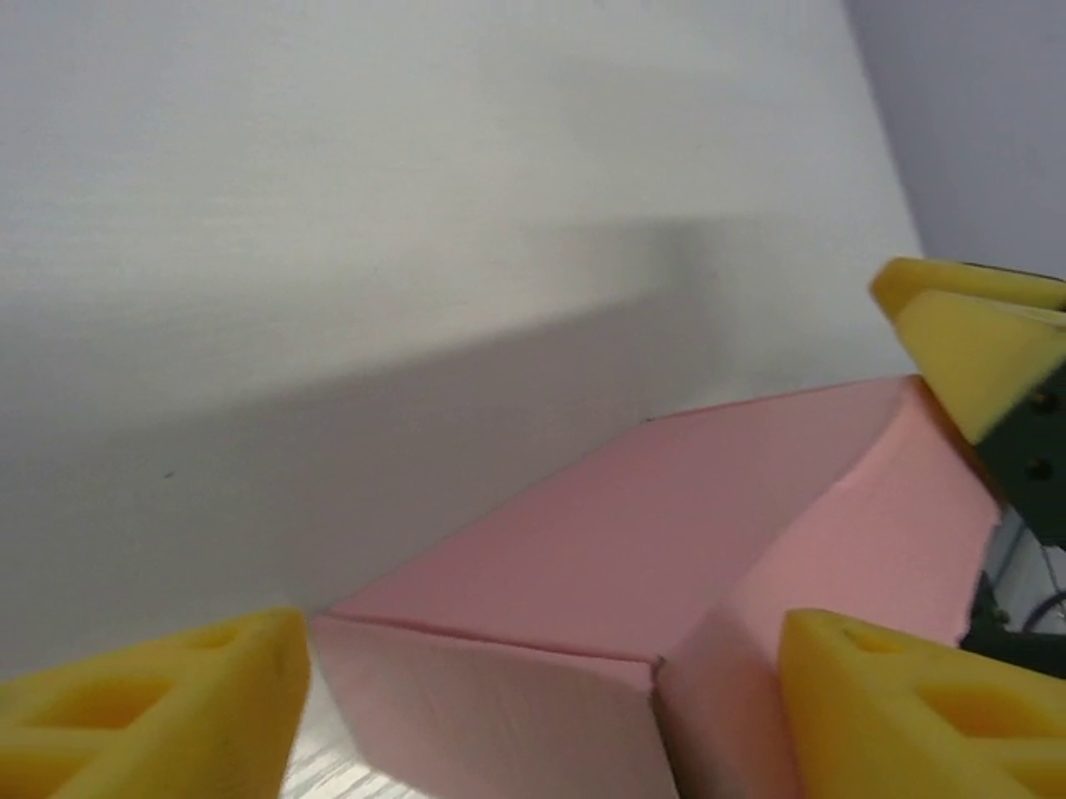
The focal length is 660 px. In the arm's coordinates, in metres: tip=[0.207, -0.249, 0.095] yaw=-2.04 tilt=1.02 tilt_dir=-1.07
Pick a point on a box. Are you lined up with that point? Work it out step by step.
Box: pixel (700, 533)
Going straight down, the gripper lands at: (540, 641)
Gap right in the picture ≈ 0.036 m
Gap up in the picture ≈ 0.018 m
Picture right, in the arm's axes = (cos(yaw), sin(yaw)) = (cos(-2.04), sin(-2.04)) = (-0.452, -0.892)
Picture up, in the arm's axes = (-sin(yaw), cos(yaw)) = (0.892, -0.452)
Move = gap right × picture right + gap up × picture up = 0.036 × (-0.452, -0.892) + 0.018 × (0.892, -0.452) = (0.000, -0.040) m
New position = tip + move = (0.207, -0.249) + (0.000, -0.040) = (0.207, -0.289) m
Length of the move = √(0.000² + (-0.040)²) = 0.040 m
Lined up (within 0.02 m)? 0.040 ≥ 0.02, so no
